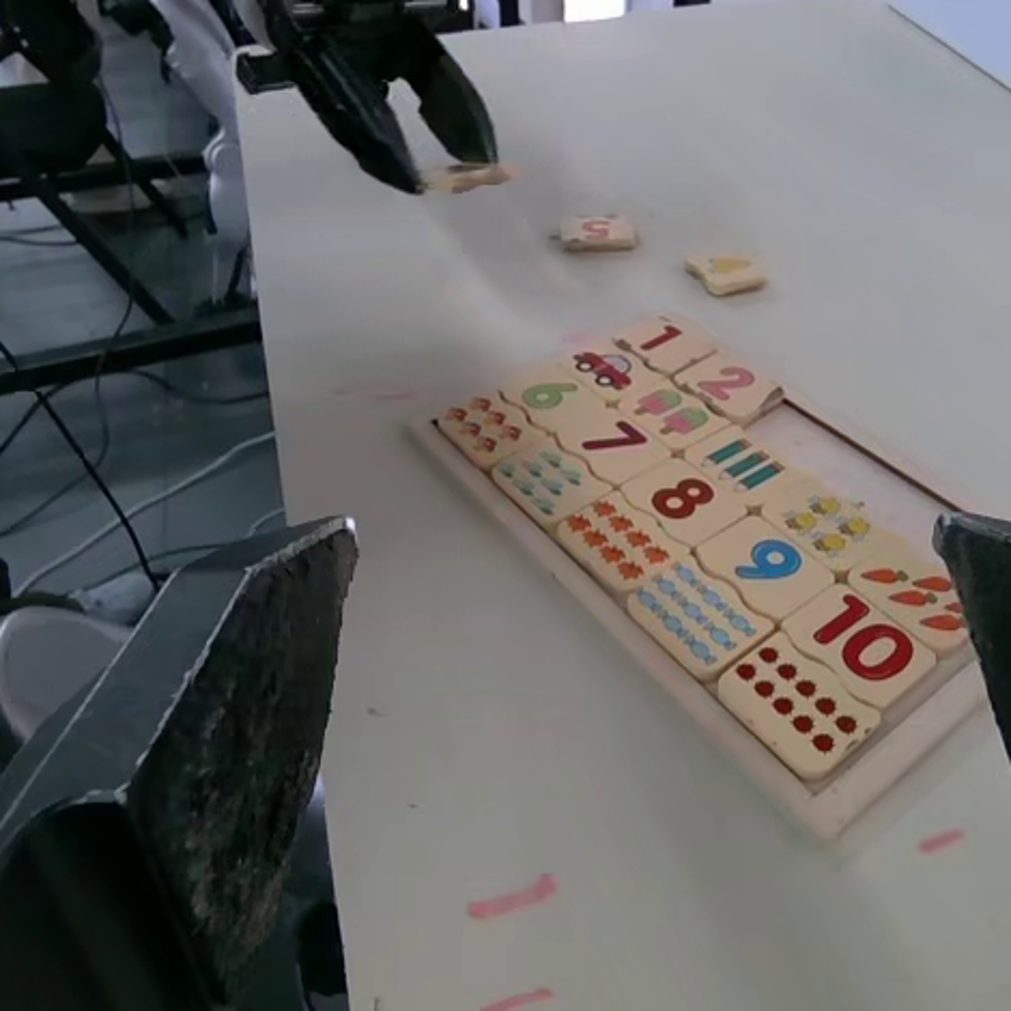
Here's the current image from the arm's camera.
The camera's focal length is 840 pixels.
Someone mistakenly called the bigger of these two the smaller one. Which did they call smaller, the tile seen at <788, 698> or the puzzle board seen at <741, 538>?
The puzzle board
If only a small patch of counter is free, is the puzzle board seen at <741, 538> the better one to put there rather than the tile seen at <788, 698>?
No
